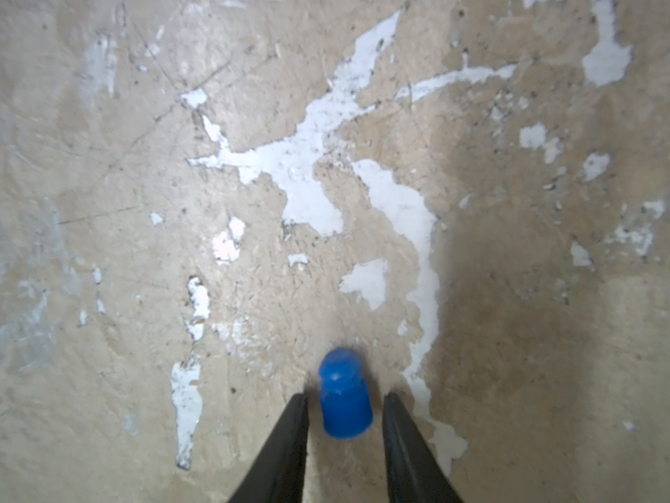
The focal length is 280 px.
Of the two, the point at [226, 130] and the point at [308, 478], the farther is the point at [308, 478].
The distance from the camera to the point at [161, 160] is 3.4 inches.
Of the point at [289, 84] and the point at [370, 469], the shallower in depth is the point at [289, 84].
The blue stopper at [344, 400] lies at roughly 3.4 inches from the camera.
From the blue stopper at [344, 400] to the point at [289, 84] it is 3.5 inches.
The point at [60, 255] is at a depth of 3.7 inches.
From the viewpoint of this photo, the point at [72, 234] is 3.6 inches away.
